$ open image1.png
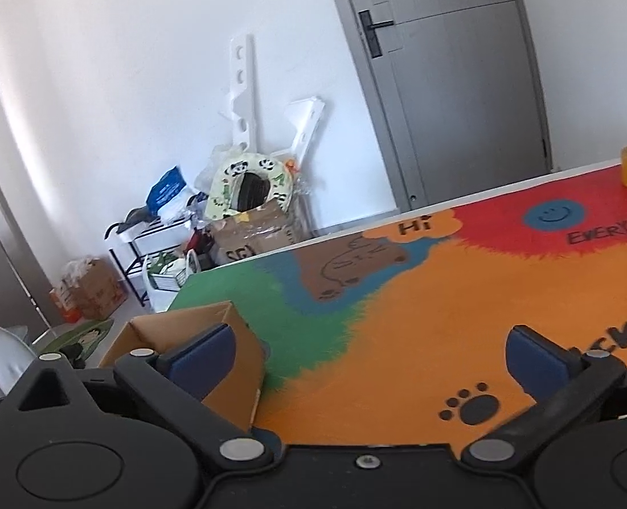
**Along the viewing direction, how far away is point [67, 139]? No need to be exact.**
about 2.2 m

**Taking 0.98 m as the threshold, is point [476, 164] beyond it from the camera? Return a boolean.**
true

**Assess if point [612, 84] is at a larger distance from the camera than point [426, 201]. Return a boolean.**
false

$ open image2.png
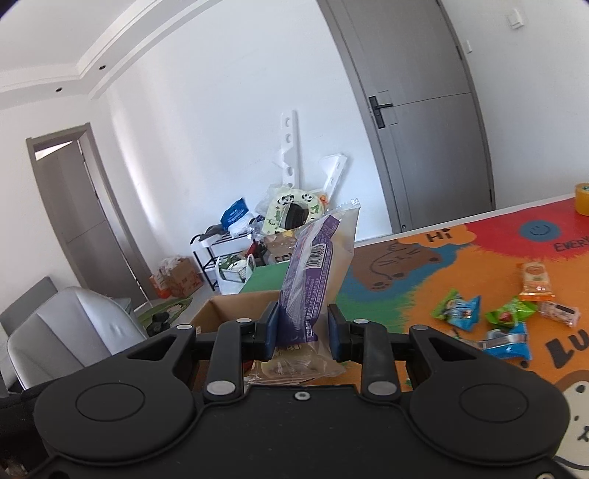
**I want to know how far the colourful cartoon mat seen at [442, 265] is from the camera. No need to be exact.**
about 0.4 m

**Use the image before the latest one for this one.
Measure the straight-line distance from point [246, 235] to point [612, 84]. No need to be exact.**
about 1.6 m

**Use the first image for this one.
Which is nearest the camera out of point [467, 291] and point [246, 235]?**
point [467, 291]

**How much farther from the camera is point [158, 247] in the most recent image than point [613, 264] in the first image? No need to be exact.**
2.2 m

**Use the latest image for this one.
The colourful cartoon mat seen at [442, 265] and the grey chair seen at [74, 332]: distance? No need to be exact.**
about 1.0 m

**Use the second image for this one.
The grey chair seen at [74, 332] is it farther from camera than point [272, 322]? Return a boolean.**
true

